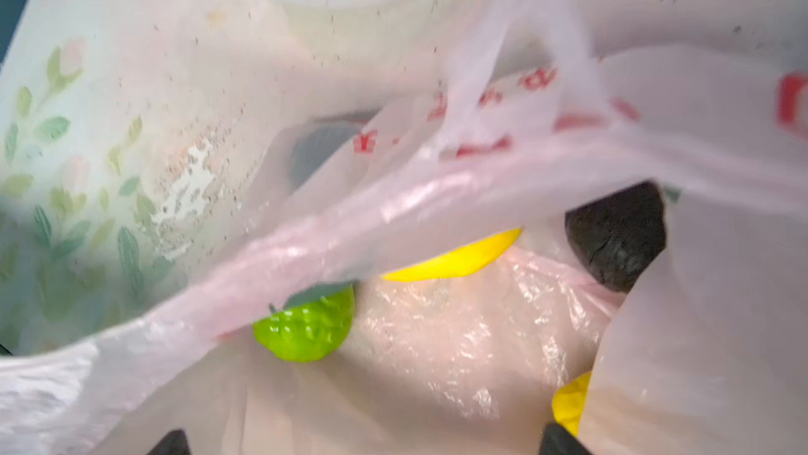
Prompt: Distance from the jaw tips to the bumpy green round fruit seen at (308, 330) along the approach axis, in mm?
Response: approx. 156 mm

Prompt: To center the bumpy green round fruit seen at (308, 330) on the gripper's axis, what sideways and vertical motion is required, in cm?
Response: left by 3.2 cm / down by 11.1 cm

